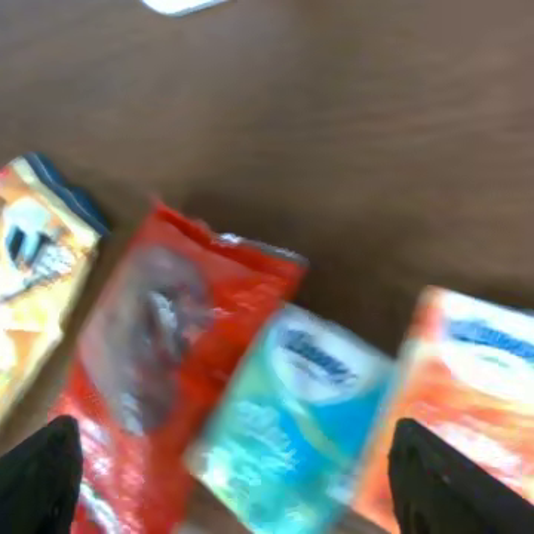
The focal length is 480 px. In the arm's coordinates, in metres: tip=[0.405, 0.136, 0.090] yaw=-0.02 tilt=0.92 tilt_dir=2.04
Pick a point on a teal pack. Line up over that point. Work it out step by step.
Teal pack: pixel (289, 408)
Where the gripper would land: (353, 442)
Offset right in the picture: about -0.020 m
Offset up in the picture: about 0.011 m
Picture right, in the arm's axes = (cos(yaw), sin(yaw)) = (cos(-0.02), sin(-0.02)) = (1.000, -0.020)
Picture up, in the arm's axes = (-sin(yaw), cos(yaw)) = (0.020, 1.000)
Move = offset right * picture right + offset up * picture up = -0.020 * (1.000, -0.020) + 0.011 * (0.020, 1.000) = (-0.020, 0.011) m
Goal = tip + move = (0.405, 0.136) + (-0.020, 0.011) = (0.385, 0.147) m
Length of the move = sqrt((-0.020)^2 + 0.011^2) = 0.023 m
Lined up already (within 0.02 m)? 0.023 >= 0.02, so no
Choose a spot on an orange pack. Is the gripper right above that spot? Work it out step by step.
Orange pack: pixel (505, 401)
Where the gripper would land: (353, 442)
Offset right in the picture: about 0.045 m
Offset up in the picture: about 0.011 m
Picture right, in the arm's axes = (cos(yaw), sin(yaw)) = (cos(-0.02), sin(-0.02)) = (1.000, -0.020)
Picture up, in the arm's axes = (-sin(yaw), cos(yaw)) = (0.020, 1.000)
Move = offset right * picture right + offset up * picture up = 0.045 * (1.000, -0.020) + 0.011 * (0.020, 1.000) = (0.045, 0.010) m
Goal = tip + move = (0.405, 0.136) + (0.045, 0.010) = (0.450, 0.146) m
Length of the move = sqrt(0.045^2 + 0.010^2) = 0.046 m
Lined up (within 0.02 m)? 0.046 >= 0.02, so no
